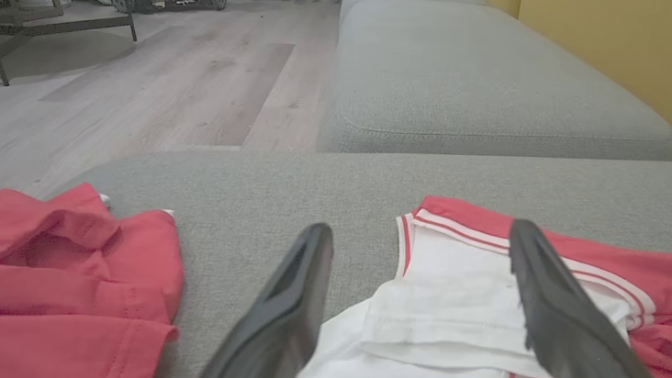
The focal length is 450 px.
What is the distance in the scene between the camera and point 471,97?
65.6 centimetres

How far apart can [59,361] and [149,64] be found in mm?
2017

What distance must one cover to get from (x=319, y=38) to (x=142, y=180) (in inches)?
89.65

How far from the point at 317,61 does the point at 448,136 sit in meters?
1.649

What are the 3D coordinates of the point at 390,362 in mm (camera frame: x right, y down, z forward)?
(26, 84, 213)

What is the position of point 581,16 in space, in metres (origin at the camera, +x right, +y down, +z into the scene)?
(0.601, -0.429, 1.020)

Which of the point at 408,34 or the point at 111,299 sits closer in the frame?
the point at 111,299

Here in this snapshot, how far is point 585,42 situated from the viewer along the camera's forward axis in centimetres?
100.0

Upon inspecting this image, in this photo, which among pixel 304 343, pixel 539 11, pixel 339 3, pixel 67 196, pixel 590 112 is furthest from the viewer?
pixel 339 3

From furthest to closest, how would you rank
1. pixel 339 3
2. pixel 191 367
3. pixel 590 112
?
pixel 339 3 > pixel 590 112 > pixel 191 367

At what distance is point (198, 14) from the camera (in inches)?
119.94

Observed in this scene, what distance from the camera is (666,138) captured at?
0.606 m

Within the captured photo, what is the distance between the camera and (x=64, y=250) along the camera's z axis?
0.294 meters

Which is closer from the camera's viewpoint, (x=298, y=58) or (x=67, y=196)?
(x=67, y=196)

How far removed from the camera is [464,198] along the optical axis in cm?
36.5

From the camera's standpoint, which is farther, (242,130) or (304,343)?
(242,130)

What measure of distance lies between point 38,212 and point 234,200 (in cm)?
12.9

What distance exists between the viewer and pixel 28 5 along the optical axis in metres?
2.955

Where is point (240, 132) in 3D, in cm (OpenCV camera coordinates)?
(-27.7, -16.9, 141.9)

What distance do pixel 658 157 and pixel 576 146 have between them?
141mm

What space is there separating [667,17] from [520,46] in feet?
0.976

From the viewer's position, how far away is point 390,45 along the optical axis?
2.977 ft

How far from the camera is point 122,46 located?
2.280 metres
